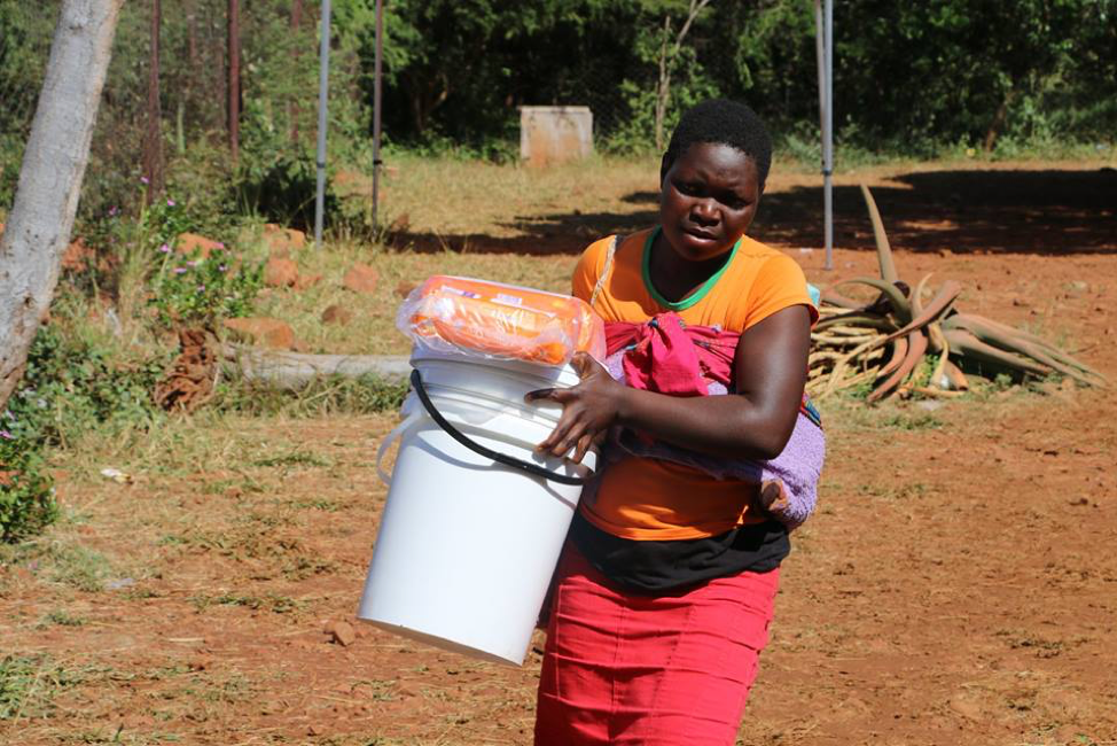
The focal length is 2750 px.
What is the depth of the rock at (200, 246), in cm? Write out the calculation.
Edge pixels: (179, 235), (223, 249)
Real size ~ 28.3 cm
Size in pixels = sqrt((223 - 179)**2 + (249 - 235)**2) = 46 px
Depth = focal length * real size / size in pixels = 2750 * 28.3 / 46 = 1691.8 cm
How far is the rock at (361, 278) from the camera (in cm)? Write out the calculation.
Edge pixels: (342, 278), (379, 278)
Real size ~ 24.3 cm
Size in pixels = 379 - 342 = 37 px
Depth = focal length * real size / size in pixels = 2750 * 24.3 / 37 = 1806.1 cm
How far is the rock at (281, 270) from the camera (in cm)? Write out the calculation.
Edge pixels: (263, 272), (298, 272)
Real size ~ 22.6 cm
Size in pixels = 298 - 263 = 35 px
Depth = focal length * real size / size in pixels = 2750 * 22.6 / 35 = 1775.7 cm
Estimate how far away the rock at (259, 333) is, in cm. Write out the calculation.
Edge pixels: (226, 329), (295, 336)
Real size ~ 35.8 cm
Size in pixels = sqrt((295 - 226)**2 + (336 - 329)**2) = 69 px
Depth = focal length * real size / size in pixels = 2750 * 35.8 / 69 = 1426.8 cm
